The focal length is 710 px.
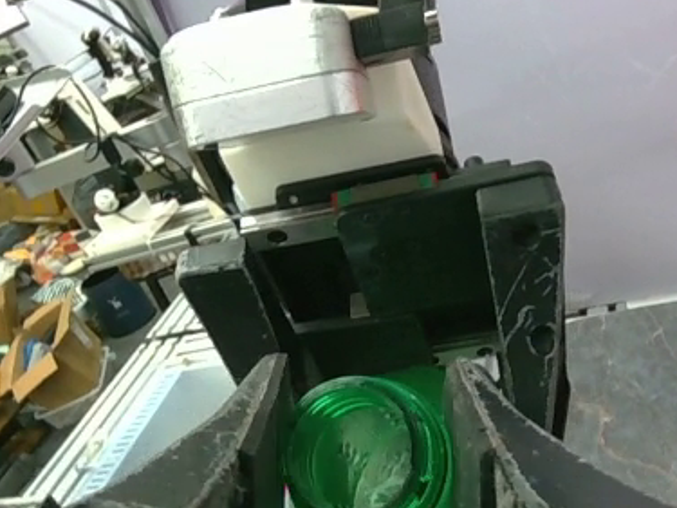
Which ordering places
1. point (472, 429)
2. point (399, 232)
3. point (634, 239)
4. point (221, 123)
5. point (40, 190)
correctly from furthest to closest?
point (40, 190)
point (634, 239)
point (399, 232)
point (221, 123)
point (472, 429)

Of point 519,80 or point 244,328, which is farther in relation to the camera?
point 519,80

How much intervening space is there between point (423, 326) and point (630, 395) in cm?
43.2

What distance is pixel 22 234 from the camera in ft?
14.479

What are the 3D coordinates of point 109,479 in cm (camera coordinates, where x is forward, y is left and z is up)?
(78.2, 25.3, -25.0)

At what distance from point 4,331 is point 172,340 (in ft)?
7.157

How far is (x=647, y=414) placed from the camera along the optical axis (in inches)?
22.00

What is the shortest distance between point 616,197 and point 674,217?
6.2cm

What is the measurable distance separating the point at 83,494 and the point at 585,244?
610 mm

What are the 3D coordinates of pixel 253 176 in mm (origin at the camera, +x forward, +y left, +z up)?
(201, 24, 22)

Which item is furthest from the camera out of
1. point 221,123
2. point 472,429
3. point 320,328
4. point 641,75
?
point 641,75

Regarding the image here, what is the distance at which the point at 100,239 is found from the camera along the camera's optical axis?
1432 mm

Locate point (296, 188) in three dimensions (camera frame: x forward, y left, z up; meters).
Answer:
(0.205, 0.012, 0.018)

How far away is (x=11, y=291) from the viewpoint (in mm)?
3070

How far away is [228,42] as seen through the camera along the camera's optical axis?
15.4 centimetres

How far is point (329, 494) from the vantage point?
133 millimetres

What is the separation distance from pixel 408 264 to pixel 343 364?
0.160 ft

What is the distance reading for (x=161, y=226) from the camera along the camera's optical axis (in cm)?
142.2

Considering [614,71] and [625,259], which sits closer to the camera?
[614,71]

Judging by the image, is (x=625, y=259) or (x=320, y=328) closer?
(x=320, y=328)

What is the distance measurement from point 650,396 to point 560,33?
336 mm

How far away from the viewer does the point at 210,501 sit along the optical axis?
0.078m

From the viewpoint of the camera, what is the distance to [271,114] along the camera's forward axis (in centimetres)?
15.5
